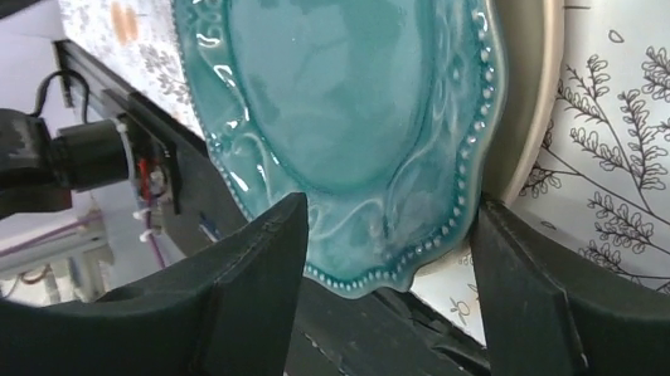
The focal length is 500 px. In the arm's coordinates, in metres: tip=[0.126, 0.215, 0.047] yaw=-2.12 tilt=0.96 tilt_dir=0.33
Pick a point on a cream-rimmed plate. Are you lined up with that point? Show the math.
Cream-rimmed plate: at (529, 60)
Spot straight below the gripper: (400, 200)
Error right in the picture ~ 0.028 m
Error up in the picture ~ 0.044 m
Picture right, in the arm's axes = (cos(yaw), sin(yaw)) = (cos(-2.12), sin(-2.12)) = (-0.522, -0.853)
Picture up, in the arm's axes = (-sin(yaw), cos(yaw)) = (0.853, -0.522)
Move = error right * picture right + error up * picture up = 0.028 * (-0.522, -0.853) + 0.044 * (0.853, -0.522) = (0.023, -0.047) m
New position = tip + move = (0.126, 0.215) + (0.023, -0.047) = (0.149, 0.168) m
Distance to move = sqrt(0.023**2 + (-0.047)**2) = 0.052 m
Lined up (within 0.02 m)? 0.052 >= 0.02, so no
